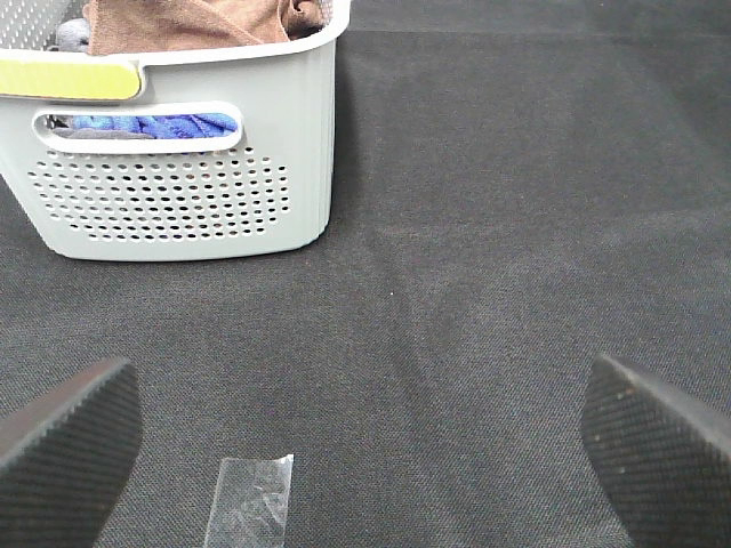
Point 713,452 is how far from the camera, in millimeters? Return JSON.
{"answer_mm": 83}
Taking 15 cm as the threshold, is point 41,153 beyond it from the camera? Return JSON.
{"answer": true}
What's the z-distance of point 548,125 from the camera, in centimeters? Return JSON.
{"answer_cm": 60.2}
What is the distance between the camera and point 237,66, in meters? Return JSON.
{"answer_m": 0.317}
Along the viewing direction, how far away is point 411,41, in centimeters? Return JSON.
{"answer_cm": 70.9}
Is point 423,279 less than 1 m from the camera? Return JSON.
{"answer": true}
